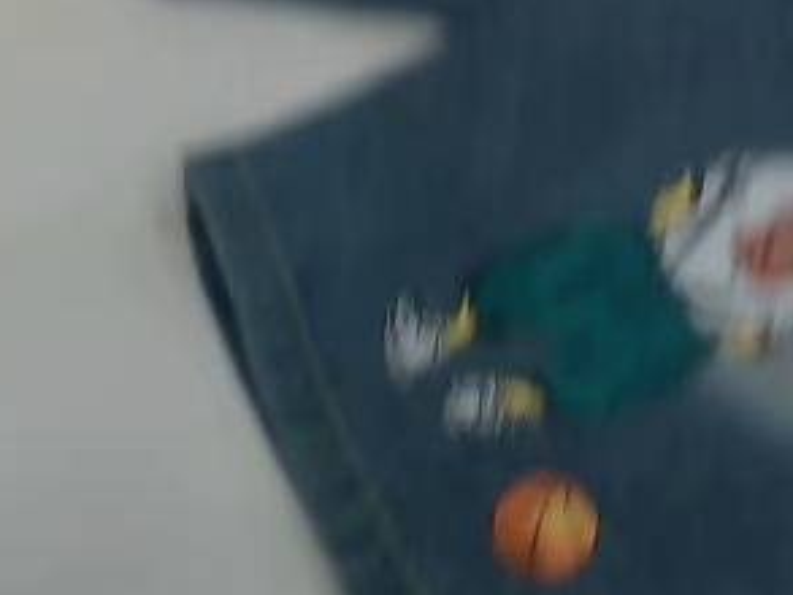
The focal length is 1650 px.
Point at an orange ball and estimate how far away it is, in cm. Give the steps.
Position in the image: (548, 515)
Opposite edges: (545, 474), (545, 582)
Size in pixels = 582 - 474 = 108 px
Actual size: about 3.1 cm
Depth = focal length * actual size / size in pixels = 1650 * 3.1 / 108 = 47.4 cm
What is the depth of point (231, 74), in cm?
51.0
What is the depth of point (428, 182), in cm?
48.9
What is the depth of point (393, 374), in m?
0.468
